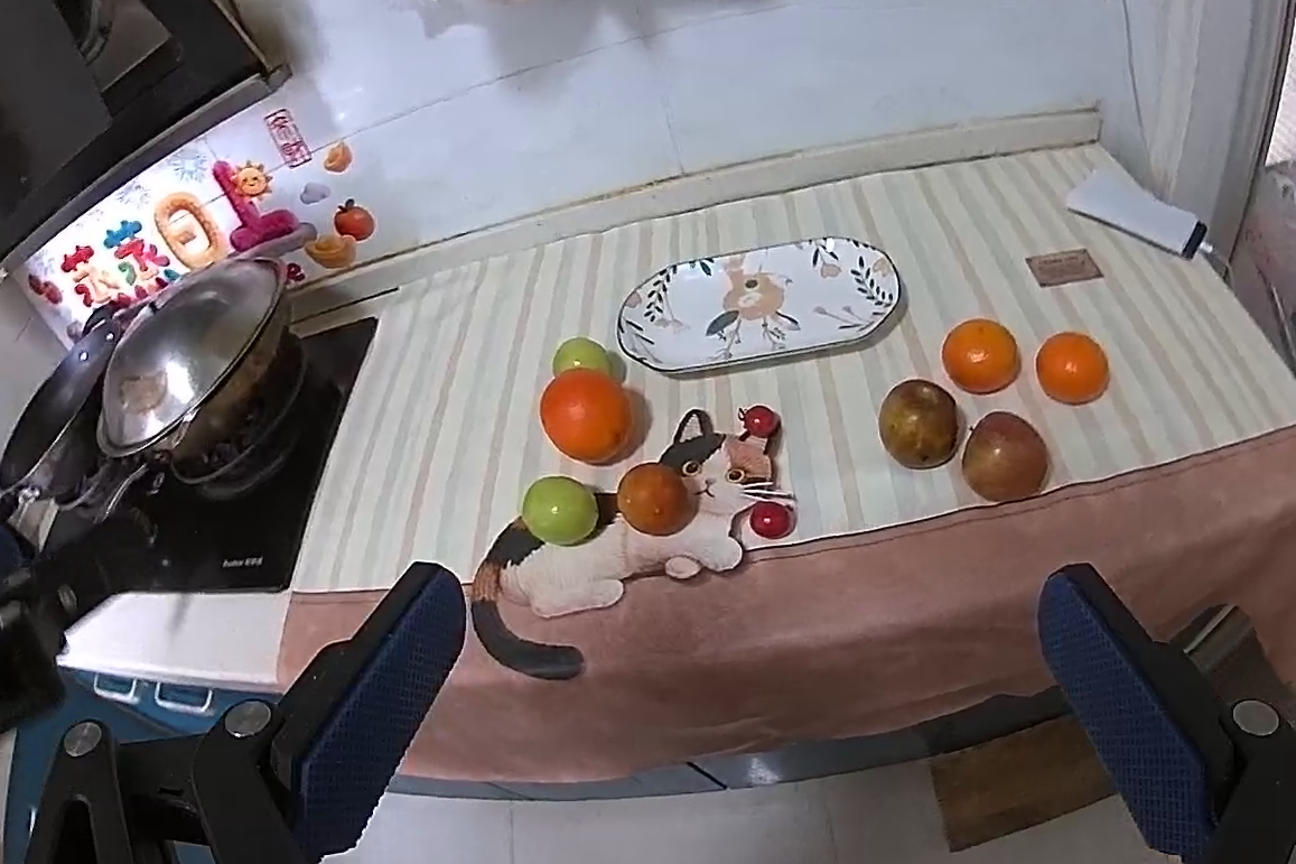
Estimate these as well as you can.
Kindly provide the distance between the empty oval flowered plate at [758, 305] and the white box at [1138, 211].
(A) 68.5 cm (B) 44.4 cm
B
The length of the empty oval flowered plate is what?
(A) 3.7 cm (B) 28.1 cm (C) 14.3 cm (D) 7.3 cm
B
